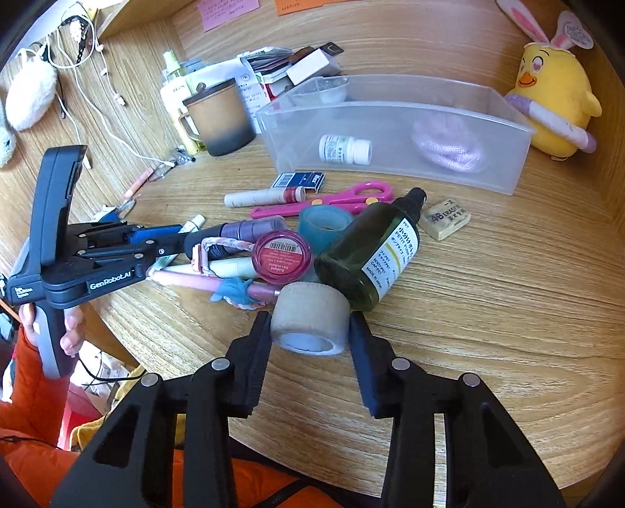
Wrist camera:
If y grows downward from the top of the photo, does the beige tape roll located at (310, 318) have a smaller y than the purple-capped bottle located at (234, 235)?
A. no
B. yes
A
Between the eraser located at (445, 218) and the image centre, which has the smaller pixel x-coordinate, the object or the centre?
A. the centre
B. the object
A
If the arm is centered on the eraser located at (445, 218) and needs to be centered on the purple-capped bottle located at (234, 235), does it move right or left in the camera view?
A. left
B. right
A
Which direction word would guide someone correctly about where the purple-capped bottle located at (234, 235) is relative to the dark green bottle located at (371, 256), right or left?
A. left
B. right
A
